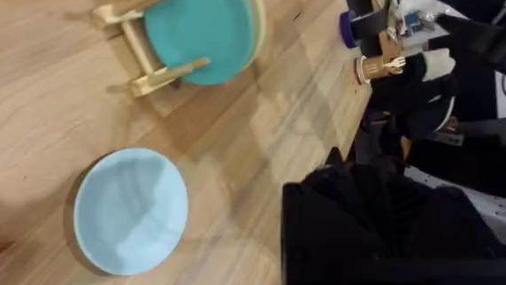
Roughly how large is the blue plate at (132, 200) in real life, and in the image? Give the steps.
Real size ≈ 11.3 cm
Edges: (130, 148), (130, 274)
Apparent size = 274 - 148 = 126 px
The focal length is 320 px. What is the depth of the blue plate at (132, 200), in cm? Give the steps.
Depth = focal length · real size / apparent size = 320 · 11.3 / 126 = 28.7 cm
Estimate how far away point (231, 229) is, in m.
0.413
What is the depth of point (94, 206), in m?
0.269
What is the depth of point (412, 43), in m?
2.208
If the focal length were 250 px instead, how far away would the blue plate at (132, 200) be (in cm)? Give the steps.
Depth = focal length · real size / apparent size = 250 · 11.3 / 126 = 22.4 cm
